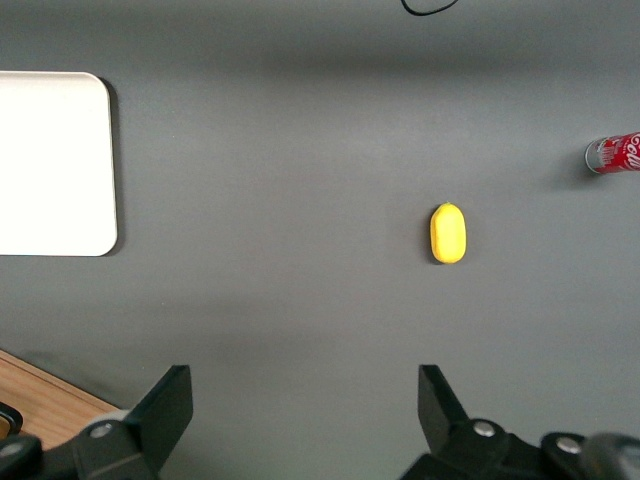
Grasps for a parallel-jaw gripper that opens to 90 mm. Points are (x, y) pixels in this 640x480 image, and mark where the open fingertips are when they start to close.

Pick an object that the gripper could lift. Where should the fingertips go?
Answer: [[417, 232], [470, 232]]

